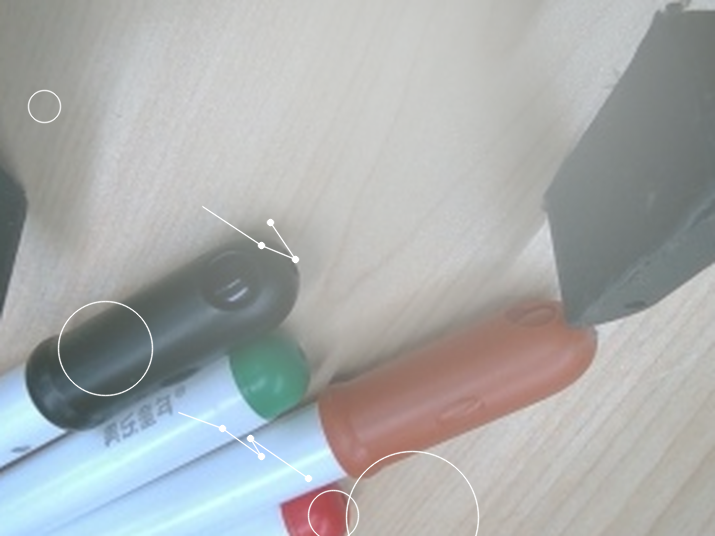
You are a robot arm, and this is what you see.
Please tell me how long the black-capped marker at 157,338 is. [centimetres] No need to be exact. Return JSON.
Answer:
{"result_cm": 5}
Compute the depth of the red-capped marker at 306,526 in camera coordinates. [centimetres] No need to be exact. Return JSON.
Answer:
{"result_cm": 11}
